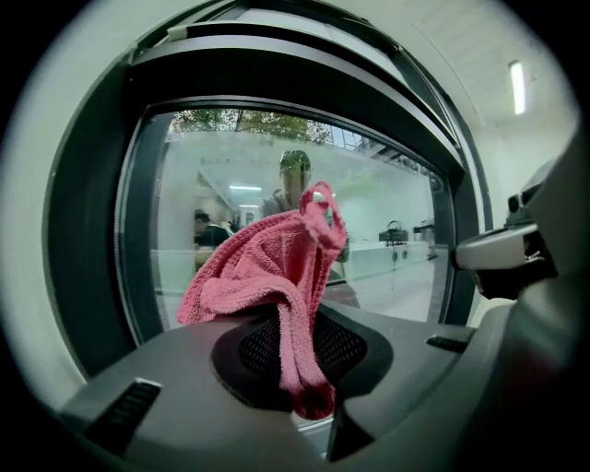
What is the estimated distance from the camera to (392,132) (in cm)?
22.4

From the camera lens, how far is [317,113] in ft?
0.663

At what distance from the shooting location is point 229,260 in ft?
0.288

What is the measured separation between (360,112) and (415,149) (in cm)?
20.6

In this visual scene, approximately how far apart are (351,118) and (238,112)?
0.670ft

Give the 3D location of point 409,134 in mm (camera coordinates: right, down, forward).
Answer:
(250, -219, 216)

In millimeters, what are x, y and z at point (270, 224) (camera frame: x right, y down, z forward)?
(-18, -6, 94)

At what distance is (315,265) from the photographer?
9.4 cm

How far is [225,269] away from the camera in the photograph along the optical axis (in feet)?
0.280

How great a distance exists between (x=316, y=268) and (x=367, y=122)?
296mm

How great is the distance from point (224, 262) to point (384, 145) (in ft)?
1.288

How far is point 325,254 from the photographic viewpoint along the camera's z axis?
91 mm

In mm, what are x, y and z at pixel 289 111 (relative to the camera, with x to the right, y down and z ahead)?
(-13, -212, 196)

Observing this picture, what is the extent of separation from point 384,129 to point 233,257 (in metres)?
0.351

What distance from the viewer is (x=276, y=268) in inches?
3.69

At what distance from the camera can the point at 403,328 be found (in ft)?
0.160

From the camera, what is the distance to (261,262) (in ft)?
0.294
